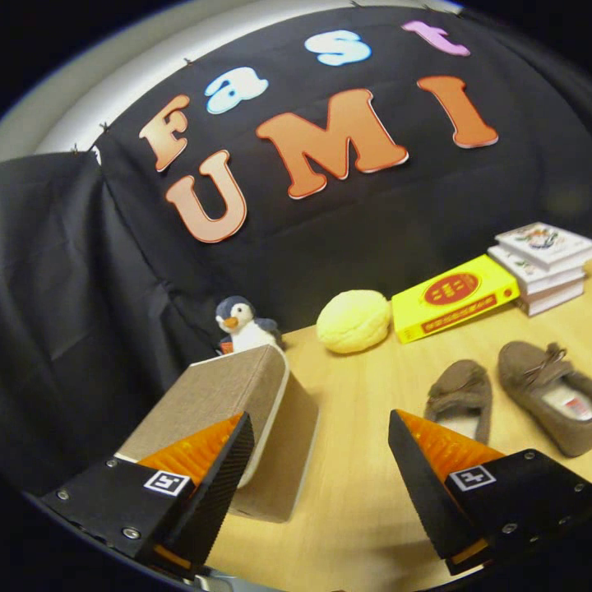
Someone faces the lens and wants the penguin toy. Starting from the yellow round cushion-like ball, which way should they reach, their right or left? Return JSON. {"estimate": "right"}
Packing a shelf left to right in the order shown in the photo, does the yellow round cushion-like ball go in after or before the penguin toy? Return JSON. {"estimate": "after"}
